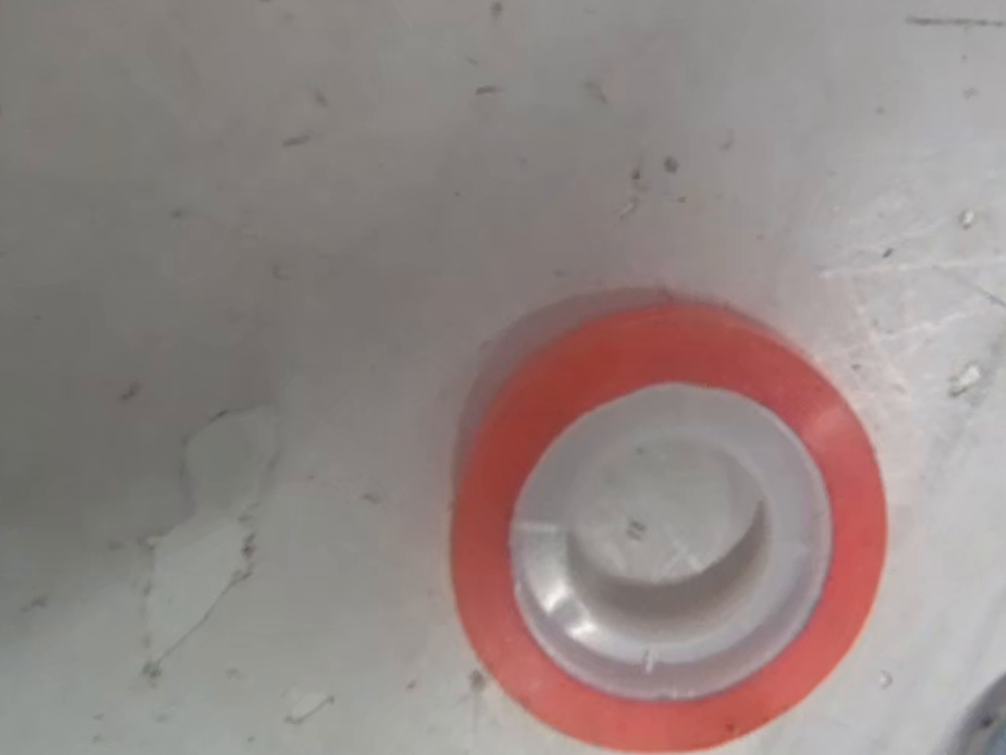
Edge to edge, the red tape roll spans fifty-three millimetres.
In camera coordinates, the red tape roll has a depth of one hundred twenty-four millimetres.
